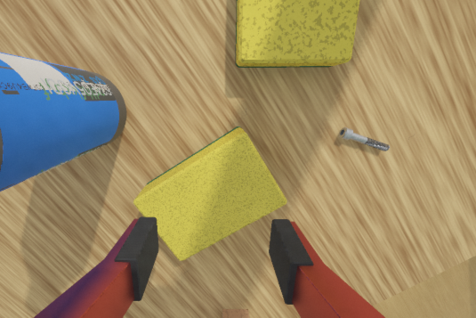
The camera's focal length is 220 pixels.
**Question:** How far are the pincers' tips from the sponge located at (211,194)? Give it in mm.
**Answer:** ~42 mm.

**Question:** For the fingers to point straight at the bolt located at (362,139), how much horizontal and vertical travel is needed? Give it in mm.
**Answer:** Right 117 mm, up 36 mm.

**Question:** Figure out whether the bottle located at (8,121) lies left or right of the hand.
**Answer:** Left.

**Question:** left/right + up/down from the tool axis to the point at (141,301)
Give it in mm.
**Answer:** Left 75 mm, down 135 mm.

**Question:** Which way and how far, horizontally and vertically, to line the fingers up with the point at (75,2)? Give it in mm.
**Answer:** Left 100 mm, up 134 mm.

